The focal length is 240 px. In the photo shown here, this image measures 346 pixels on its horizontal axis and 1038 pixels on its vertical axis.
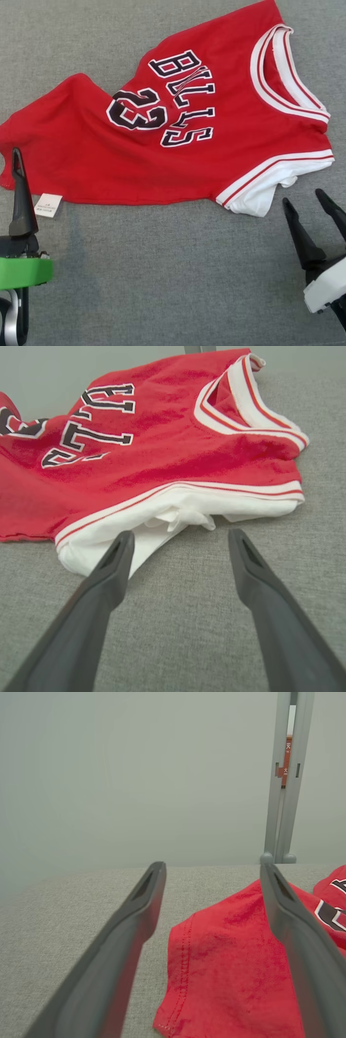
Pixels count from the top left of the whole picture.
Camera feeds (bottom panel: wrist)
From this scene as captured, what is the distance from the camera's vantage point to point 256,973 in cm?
18.5

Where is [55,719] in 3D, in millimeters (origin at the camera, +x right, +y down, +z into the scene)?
(-288, -357, 597)

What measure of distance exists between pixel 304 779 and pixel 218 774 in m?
0.228

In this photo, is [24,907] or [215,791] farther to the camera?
[215,791]

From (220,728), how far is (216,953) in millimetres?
549

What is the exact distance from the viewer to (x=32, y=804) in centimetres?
71.7

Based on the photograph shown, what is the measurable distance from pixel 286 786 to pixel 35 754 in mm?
668

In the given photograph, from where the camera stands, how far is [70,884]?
16.31 inches

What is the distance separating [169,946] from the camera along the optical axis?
0.653 feet

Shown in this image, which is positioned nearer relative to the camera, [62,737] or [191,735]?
[191,735]

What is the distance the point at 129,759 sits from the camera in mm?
619

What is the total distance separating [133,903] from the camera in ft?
0.272

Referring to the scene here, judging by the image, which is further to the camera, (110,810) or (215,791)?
(110,810)

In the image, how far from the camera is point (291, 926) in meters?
0.073

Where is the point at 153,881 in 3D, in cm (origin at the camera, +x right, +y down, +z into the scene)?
(-0.7, 0.6, 9.4)

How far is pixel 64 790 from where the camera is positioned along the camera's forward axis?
0.684 m

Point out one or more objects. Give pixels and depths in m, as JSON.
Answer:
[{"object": "metal post", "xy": [286, 778], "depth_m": 0.583}]

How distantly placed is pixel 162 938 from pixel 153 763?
0.491 metres
